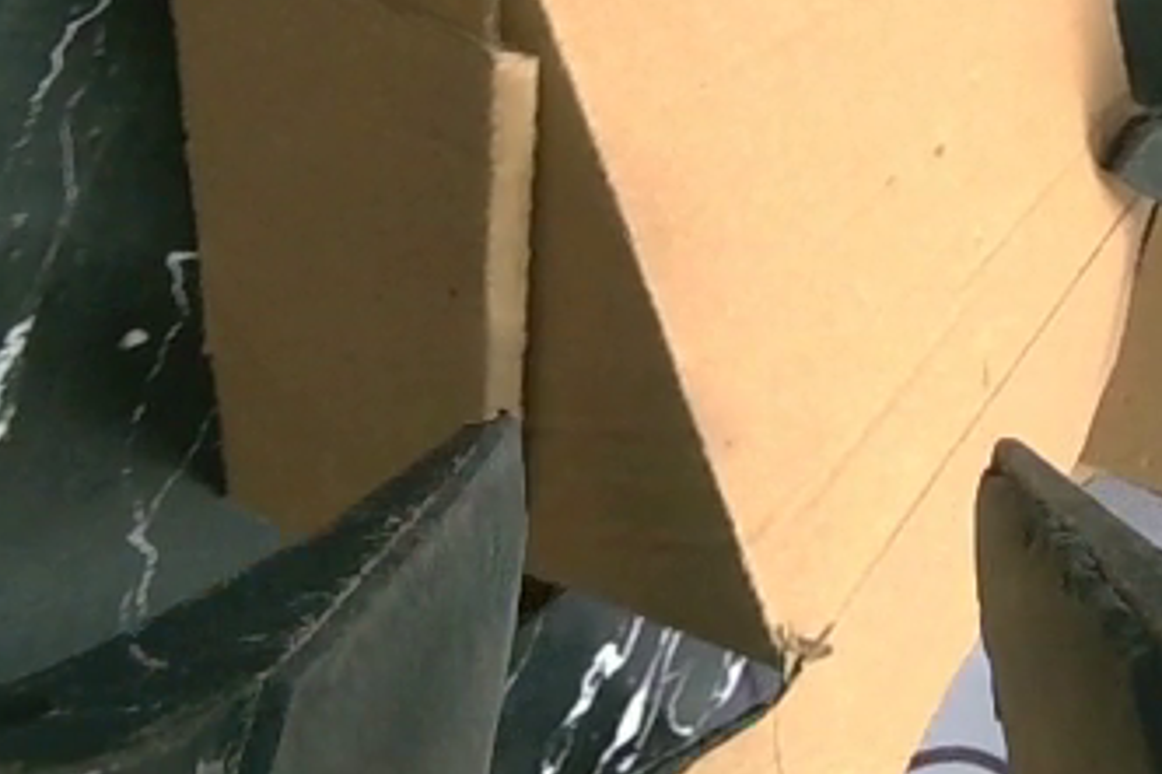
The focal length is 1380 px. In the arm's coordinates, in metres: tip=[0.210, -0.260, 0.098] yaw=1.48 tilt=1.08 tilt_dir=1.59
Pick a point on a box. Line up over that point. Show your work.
Box: pixel (670, 120)
Going straight down, the gripper lands at: (564, 387)
Gap right in the image ≈ 0.021 m
Gap up in the image ≈ 0.025 m
Image right, in the arm's axes = (cos(yaw), sin(yaw)) = (cos(1.48), sin(1.48)) = (0.091, 0.996)
Image up, in the arm's axes = (-sin(yaw), cos(yaw)) = (-0.996, 0.091)
Move = gap right × image right + gap up × image up = 0.021 × (0.091, 0.996) + 0.025 × (-0.996, 0.091) = (-0.023, 0.023) m
Target = tip + move = (0.210, -0.260) + (-0.023, 0.023) = (0.187, -0.237) m
Length of the move = √((-0.023)² + 0.023²) = 0.033 m
Already lined up (within 0.02 m)? 0.033 ≥ 0.02, so no
